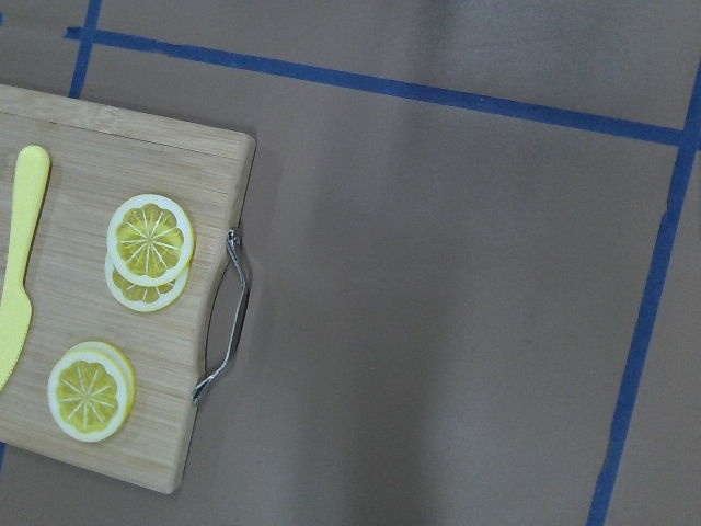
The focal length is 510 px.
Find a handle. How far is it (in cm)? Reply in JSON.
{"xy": [33, 164], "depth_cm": 33.1}
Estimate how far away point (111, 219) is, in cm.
32.7
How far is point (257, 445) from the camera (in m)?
0.329
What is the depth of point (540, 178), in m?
0.304
